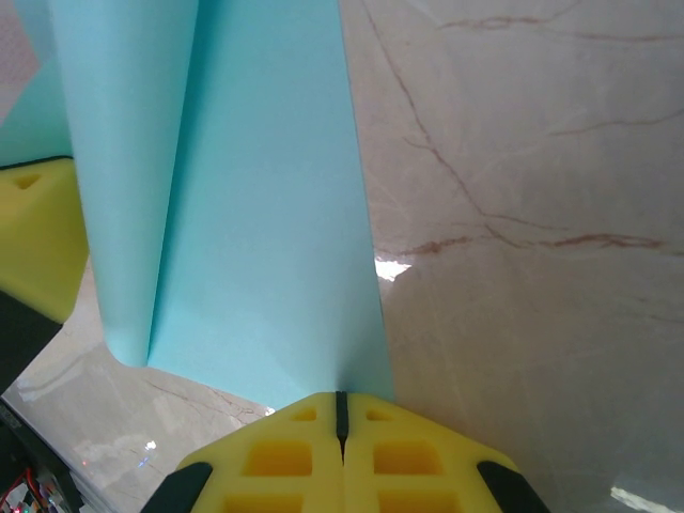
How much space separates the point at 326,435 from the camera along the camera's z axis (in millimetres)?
71

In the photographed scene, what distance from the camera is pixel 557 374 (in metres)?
0.061

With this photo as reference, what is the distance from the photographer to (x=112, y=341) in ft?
0.410

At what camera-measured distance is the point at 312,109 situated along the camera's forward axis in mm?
68

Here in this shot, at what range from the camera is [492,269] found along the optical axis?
0.061 meters

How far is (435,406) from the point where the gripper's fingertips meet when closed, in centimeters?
2.4

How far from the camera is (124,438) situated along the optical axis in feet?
0.683

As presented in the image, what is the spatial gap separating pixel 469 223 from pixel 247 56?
0.047 m

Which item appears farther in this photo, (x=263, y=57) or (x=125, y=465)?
(x=125, y=465)

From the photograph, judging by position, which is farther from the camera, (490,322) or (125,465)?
(125,465)

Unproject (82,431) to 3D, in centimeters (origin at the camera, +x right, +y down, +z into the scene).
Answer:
(-15.7, 10.7, 25.7)

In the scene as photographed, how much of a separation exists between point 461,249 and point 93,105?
0.219 ft

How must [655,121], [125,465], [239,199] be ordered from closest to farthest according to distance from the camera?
1. [655,121]
2. [239,199]
3. [125,465]

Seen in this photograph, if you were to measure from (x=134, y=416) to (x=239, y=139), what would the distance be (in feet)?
0.518

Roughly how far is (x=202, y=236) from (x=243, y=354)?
33 millimetres

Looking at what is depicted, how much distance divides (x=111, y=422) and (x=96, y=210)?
16.4cm

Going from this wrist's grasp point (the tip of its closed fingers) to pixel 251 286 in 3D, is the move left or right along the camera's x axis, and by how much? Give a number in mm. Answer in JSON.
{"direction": "left", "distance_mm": 21}

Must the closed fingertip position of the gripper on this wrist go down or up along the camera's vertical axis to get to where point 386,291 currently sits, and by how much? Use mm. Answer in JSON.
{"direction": "up", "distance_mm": 29}

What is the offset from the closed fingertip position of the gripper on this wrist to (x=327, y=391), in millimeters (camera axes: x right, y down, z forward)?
(-3, -7, -4)

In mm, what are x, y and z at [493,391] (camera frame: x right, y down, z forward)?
(26, 22, 69)

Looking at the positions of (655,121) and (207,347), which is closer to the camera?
(655,121)

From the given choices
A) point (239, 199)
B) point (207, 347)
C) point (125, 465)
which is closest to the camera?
point (239, 199)

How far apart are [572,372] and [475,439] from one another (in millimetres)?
24

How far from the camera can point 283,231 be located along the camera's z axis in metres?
0.083

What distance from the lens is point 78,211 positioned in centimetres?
10.9

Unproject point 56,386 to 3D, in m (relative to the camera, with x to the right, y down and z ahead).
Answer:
(-0.169, 0.077, 0.250)

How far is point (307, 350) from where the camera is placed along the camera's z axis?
9.3 cm
